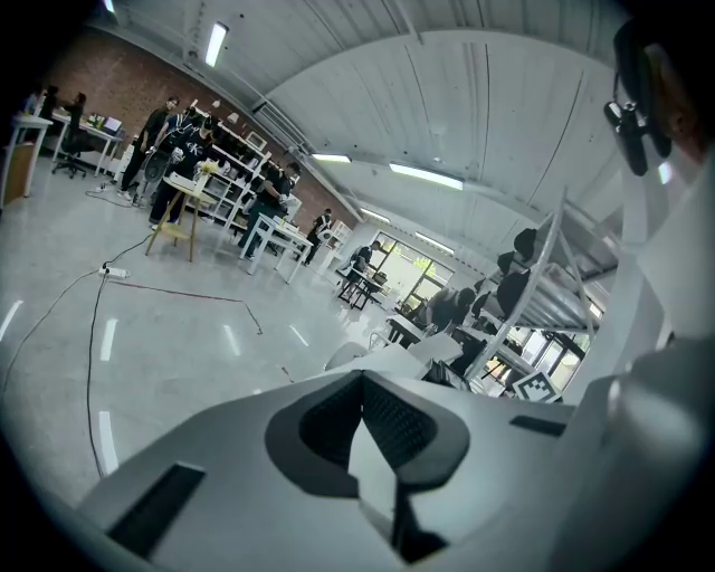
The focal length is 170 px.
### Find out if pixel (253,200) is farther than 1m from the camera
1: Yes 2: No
1

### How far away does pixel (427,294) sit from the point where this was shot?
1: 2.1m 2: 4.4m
2

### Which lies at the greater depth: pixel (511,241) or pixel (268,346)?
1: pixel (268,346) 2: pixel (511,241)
2

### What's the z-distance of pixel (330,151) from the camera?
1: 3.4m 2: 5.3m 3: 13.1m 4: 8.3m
1

